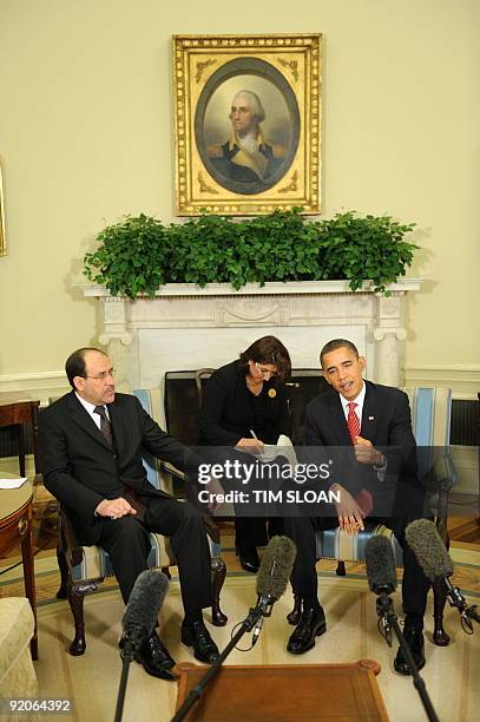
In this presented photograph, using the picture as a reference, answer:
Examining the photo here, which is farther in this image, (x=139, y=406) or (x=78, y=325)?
(x=78, y=325)

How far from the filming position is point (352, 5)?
6.02 metres

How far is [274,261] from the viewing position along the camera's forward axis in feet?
18.3

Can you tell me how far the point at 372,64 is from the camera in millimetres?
6082

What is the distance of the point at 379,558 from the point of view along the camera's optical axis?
2.14 meters

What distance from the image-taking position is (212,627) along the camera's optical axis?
3.72 m

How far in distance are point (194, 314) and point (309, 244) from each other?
1038 mm

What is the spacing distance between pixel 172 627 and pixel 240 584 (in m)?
0.60

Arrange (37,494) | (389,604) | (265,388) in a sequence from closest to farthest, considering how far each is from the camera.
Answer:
(389,604) → (265,388) → (37,494)

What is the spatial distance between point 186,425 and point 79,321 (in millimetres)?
1340

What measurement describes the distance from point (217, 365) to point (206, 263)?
0.88 meters

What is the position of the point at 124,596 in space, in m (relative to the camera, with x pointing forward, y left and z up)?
(3.40, 0.51, -1.04)

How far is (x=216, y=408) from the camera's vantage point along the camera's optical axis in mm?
4375

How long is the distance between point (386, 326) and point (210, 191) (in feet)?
5.82

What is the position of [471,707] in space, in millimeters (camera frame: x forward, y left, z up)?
(3006, -903, -1353)

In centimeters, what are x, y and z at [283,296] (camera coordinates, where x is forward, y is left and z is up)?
(587, -33, 49)

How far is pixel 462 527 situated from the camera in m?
5.20

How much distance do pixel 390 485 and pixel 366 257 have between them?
7.70 ft

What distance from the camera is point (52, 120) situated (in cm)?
608

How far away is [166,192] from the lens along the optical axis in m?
6.21

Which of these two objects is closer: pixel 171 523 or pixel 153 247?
pixel 171 523

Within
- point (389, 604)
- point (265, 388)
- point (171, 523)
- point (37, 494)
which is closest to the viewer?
point (389, 604)
